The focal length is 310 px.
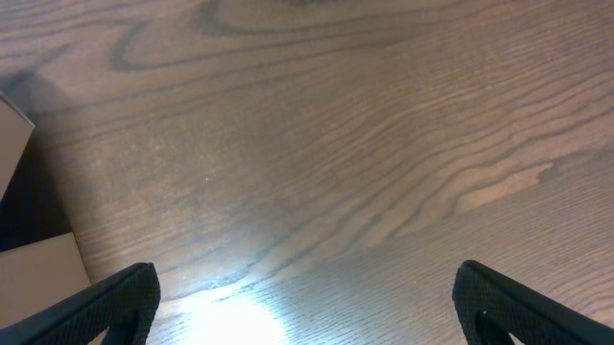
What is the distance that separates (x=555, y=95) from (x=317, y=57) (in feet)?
0.861

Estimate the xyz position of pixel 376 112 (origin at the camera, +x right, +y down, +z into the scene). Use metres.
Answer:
(0.074, -0.060, 0.319)

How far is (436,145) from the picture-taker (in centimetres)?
32.5

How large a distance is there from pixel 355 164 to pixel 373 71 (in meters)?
0.097

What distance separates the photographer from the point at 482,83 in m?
0.327

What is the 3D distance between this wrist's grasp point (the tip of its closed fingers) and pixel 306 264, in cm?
23.1

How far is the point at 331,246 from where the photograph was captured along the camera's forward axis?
1.048 ft

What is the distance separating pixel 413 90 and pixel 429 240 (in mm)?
158

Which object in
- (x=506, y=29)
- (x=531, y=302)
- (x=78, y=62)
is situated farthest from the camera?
(x=506, y=29)

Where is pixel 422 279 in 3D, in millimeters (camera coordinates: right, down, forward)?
(125, 114, 327)

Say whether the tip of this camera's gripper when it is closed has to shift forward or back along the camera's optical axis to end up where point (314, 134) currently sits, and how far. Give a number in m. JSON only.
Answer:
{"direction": "forward", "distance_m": 0.221}

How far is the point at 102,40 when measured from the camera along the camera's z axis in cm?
29.8

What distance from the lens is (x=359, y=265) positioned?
1.056 ft

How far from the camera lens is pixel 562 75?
0.333 metres

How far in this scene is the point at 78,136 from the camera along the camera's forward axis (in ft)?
0.980

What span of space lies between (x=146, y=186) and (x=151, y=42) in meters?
0.141

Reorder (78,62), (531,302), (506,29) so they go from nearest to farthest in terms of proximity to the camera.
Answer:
1. (531,302)
2. (78,62)
3. (506,29)

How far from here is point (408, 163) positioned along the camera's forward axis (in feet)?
1.060

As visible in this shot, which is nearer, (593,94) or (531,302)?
(531,302)

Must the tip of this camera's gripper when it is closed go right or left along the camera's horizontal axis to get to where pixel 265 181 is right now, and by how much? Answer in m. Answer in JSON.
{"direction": "left", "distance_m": 0.039}

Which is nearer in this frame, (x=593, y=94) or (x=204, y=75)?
(x=204, y=75)

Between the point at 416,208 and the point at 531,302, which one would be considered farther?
the point at 416,208

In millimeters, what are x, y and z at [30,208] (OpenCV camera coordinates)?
(-264, 36, 297)

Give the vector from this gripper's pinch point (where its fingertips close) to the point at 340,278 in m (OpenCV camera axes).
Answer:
(0.037, 0.076, 0.226)

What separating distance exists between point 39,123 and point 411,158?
0.367 m

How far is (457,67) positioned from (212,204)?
11.40 inches

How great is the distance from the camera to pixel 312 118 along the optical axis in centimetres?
31.5
